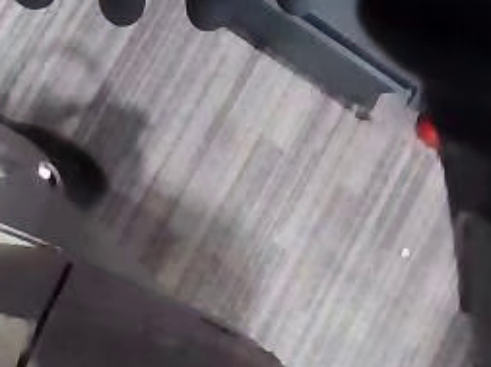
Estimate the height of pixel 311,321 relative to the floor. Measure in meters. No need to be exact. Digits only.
0.00

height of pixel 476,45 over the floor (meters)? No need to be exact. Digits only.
0.53

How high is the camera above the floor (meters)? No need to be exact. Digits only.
0.59

